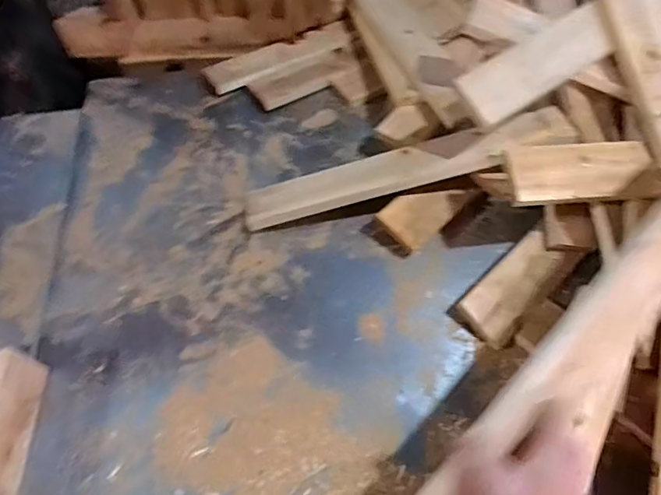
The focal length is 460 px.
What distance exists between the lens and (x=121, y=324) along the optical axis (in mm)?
659

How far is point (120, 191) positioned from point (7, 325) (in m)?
0.269

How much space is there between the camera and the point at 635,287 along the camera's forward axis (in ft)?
1.729

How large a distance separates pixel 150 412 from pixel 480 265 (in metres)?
0.510

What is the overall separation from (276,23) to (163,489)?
3.011 feet

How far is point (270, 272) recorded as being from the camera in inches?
27.82

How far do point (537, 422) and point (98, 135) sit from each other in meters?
0.849

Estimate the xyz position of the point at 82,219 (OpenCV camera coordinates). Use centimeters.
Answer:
(-41.3, -4.6, 76.5)

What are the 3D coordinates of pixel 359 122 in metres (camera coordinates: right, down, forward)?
(0.057, -0.244, 0.898)

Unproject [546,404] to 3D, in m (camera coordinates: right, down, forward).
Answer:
(0.217, 0.158, 0.463)

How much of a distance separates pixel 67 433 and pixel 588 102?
2.925 feet

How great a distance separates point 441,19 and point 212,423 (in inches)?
32.53

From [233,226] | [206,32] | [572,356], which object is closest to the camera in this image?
[572,356]

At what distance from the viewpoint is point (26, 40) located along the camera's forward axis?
1.164 meters

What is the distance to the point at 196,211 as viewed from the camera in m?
0.776

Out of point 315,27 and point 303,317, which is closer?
point 303,317

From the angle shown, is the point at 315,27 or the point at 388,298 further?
the point at 315,27

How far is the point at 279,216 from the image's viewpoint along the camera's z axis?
0.715 metres

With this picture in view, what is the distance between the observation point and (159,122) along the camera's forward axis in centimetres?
88.6

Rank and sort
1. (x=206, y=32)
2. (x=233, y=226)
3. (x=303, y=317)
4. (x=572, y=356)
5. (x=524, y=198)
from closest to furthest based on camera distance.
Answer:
(x=572, y=356)
(x=524, y=198)
(x=303, y=317)
(x=233, y=226)
(x=206, y=32)

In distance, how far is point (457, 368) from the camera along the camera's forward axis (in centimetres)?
62.2

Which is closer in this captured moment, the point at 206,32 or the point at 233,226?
the point at 233,226

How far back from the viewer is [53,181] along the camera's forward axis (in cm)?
81.3
